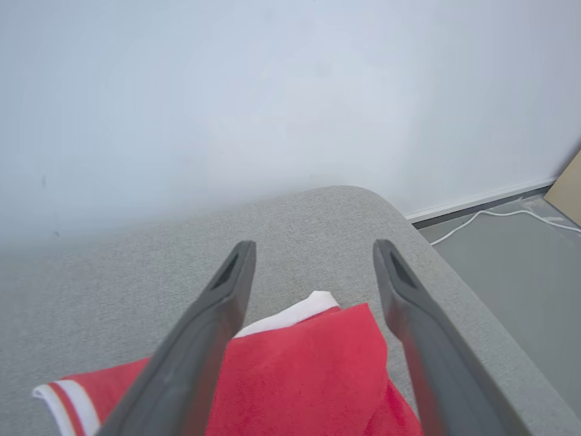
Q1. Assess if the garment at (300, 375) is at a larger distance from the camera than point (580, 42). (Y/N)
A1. N

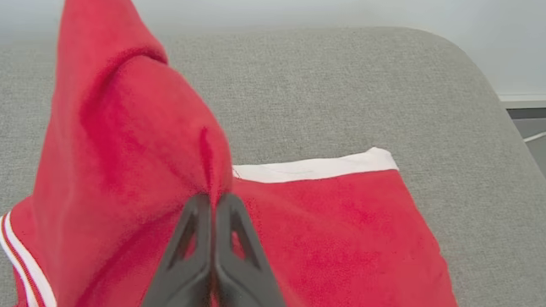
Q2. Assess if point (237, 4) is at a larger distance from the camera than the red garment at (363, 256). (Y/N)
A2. Y

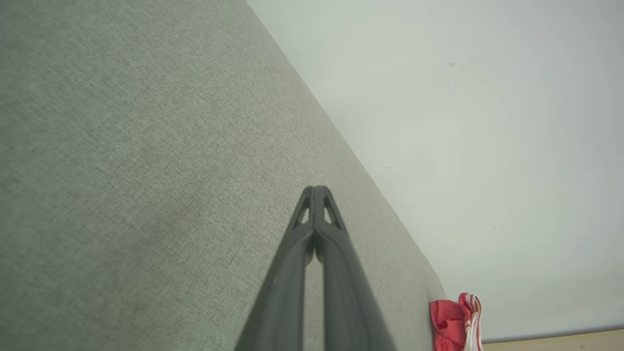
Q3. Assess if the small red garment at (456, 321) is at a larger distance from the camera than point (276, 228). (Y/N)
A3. Y

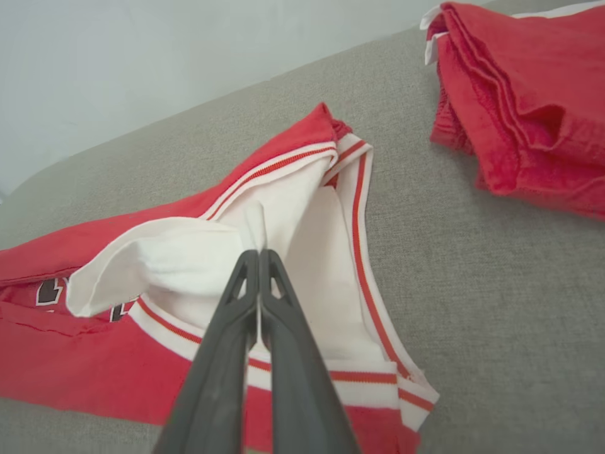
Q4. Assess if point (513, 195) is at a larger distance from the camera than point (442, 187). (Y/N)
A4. N

